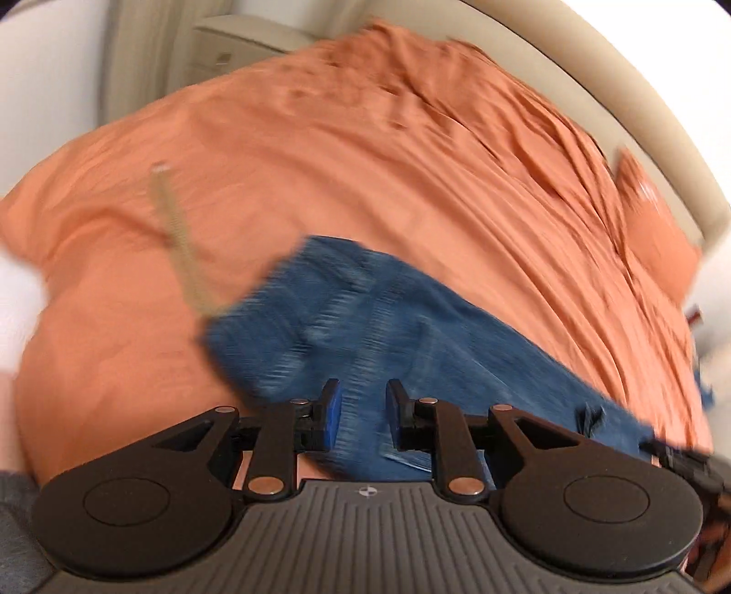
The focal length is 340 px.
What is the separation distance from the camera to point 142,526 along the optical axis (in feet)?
0.135

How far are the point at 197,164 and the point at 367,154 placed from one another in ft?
0.743

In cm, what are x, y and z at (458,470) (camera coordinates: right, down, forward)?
(2.0, 3.5, 6.5)

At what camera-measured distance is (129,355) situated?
178mm

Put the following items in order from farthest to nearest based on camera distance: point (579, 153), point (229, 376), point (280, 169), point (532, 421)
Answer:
point (579, 153) > point (280, 169) > point (229, 376) > point (532, 421)

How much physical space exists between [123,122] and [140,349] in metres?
0.298

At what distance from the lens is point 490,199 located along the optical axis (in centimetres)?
56.7

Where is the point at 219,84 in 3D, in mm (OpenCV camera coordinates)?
(-230, -351, 423)

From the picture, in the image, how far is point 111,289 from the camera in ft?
0.611

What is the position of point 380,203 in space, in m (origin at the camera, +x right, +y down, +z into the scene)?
(0.020, -0.115, 0.377)

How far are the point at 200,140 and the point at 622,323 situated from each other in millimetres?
810

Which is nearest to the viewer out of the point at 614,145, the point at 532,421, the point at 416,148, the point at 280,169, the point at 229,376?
the point at 532,421

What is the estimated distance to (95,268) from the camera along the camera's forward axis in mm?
184

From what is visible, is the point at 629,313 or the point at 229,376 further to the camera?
the point at 629,313

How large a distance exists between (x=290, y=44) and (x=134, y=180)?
98.9cm

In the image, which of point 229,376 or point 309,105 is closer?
point 229,376

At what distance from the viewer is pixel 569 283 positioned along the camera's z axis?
1.752 feet

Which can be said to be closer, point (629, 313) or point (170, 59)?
point (629, 313)

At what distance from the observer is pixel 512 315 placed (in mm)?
409

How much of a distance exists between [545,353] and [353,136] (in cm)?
38.1

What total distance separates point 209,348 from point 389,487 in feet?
0.608

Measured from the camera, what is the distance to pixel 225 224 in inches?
10.74

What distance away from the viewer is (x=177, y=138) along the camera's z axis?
298 millimetres
